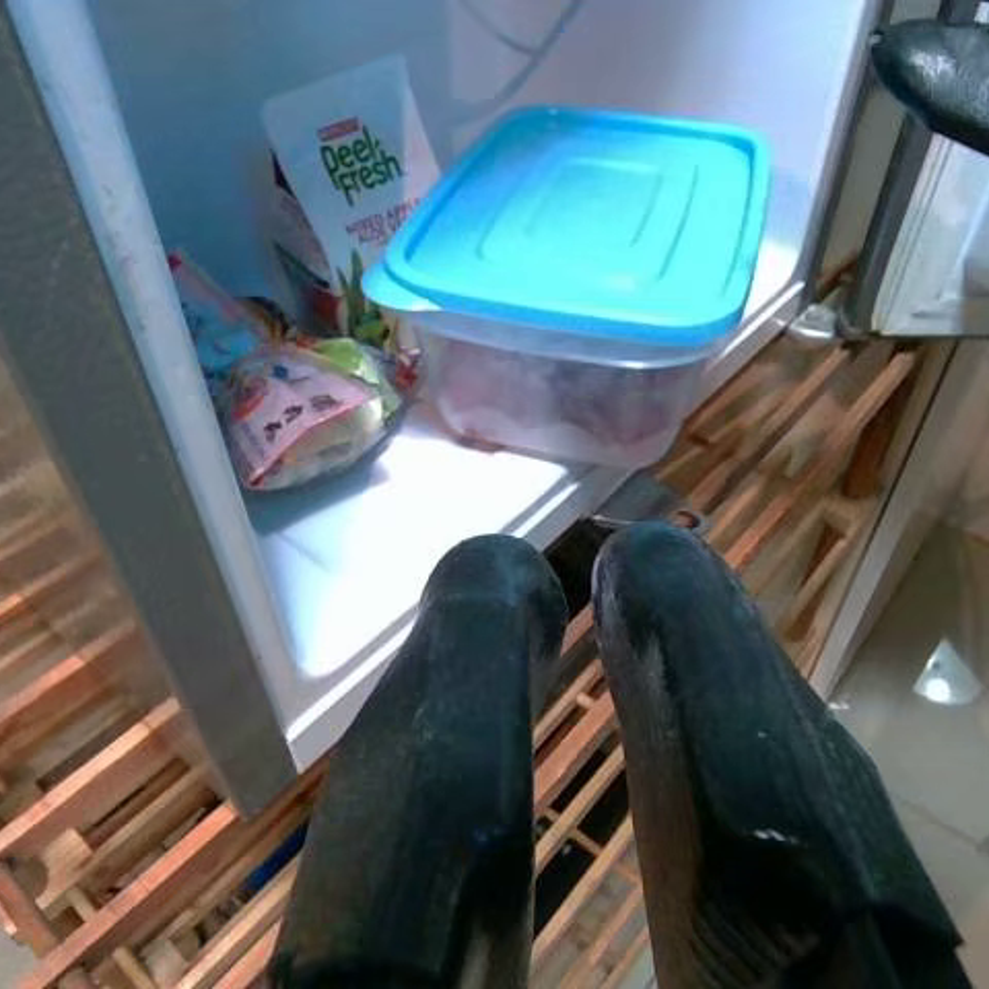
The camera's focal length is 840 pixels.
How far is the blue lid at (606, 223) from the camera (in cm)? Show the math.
Actual size ≈ 13.1 cm
Opposite edges: (425, 197), (757, 245)
Size in pixels = √((757 - 425)² + (245 - 197)²) = 335 px
Distance = focal length · actual size / size in pixels = 840 · 13.1 / 335 = 32.8 cm
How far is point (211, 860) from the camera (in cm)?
26.4
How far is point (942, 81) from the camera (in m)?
0.248
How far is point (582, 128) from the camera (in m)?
0.398
